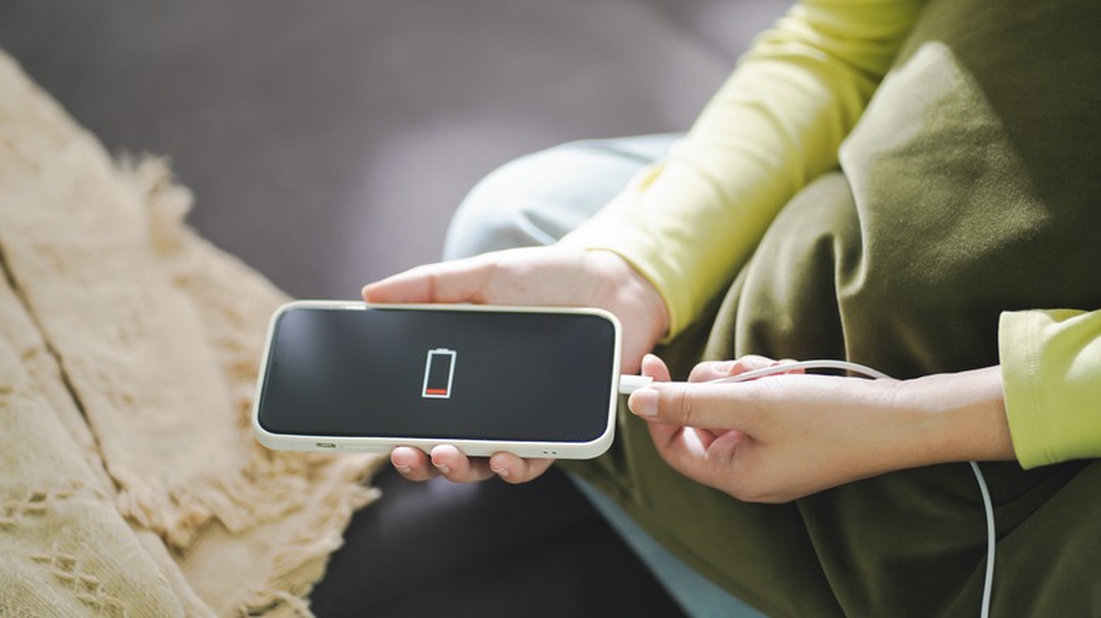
From the camera, how far is the smartphone? Round it. Tell me briefly.
Answer: Depth: 63 cm.
Looking at this photo, what's the depth of the white phone case? Round it. Tell me briefly.
Answer: Approximately 62 cm.
So how far away from us is the surface at 897,439 in this picture? Round it. Tell me briefly.
Answer: I'd say 57 cm.
whether the surface at 880,216 is farther from the viewer than the surface at 419,198
Write 1 for yes and 0 for no.
Answer: 0
How far off is the surface at 233,83 from whoever took this picture? Round it. Tell me briefly.
Answer: Roughly 89 cm.
Now find how far the smartphone at pixel 439,380 is from the surface at 880,216. Round it. Tell me briefly.
Answer: Around 19 cm.
